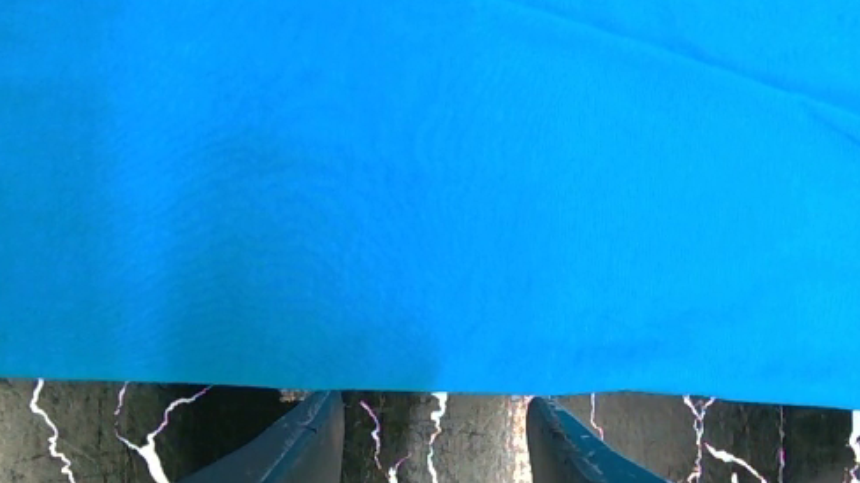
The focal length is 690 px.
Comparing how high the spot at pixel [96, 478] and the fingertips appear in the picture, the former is lower.
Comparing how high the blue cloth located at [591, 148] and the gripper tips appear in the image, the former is higher.
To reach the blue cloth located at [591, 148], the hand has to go right.
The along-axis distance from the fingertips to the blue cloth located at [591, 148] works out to 4 inches.
